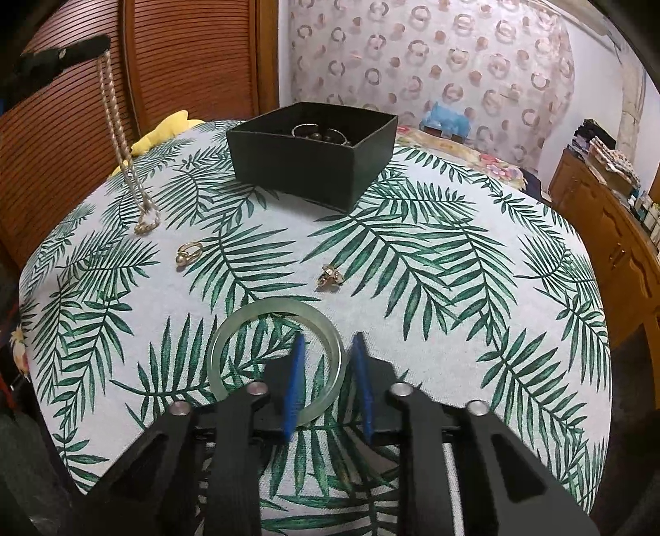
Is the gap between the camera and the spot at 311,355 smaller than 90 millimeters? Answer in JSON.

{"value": false}

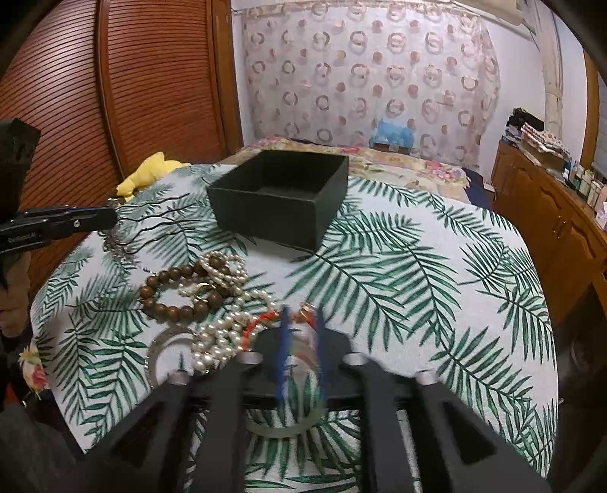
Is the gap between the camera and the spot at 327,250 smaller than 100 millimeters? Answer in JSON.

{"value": false}

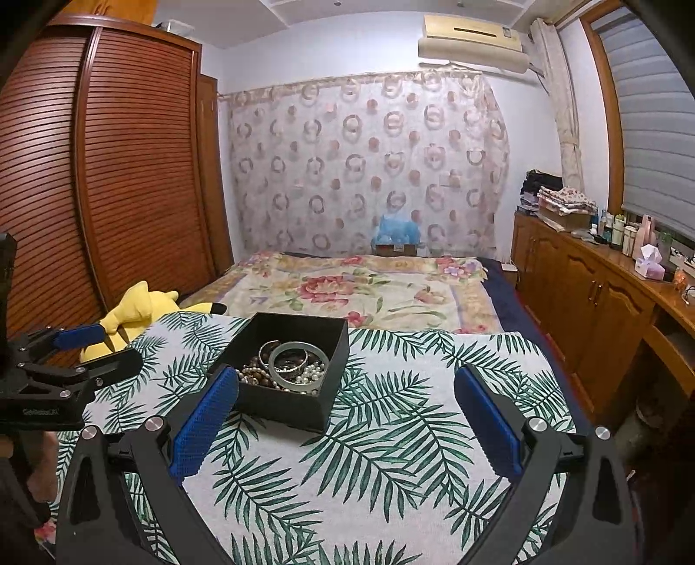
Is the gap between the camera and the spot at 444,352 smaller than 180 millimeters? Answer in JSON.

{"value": false}

